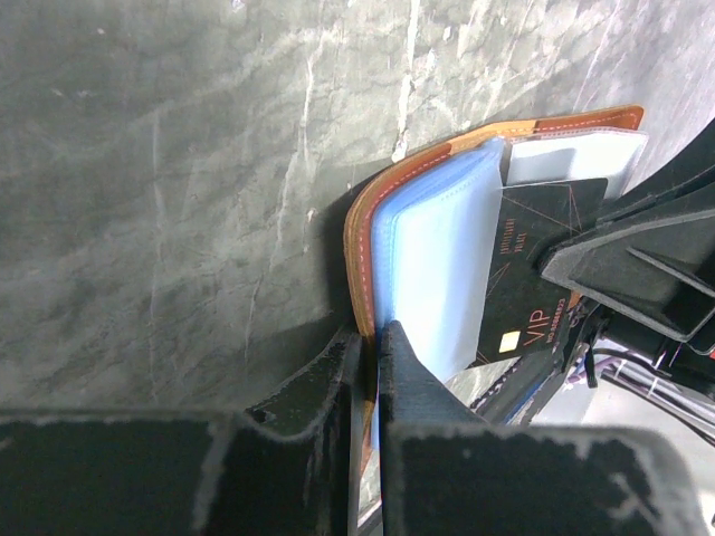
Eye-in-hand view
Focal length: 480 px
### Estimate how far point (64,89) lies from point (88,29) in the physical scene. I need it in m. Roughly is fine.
0.01 m

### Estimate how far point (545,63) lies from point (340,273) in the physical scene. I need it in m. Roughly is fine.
0.12 m

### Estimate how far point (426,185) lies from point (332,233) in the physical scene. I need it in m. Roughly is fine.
0.03 m

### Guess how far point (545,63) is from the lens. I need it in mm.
175 mm

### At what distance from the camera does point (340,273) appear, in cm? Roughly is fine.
14 cm

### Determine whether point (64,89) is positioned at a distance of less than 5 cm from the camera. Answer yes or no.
no

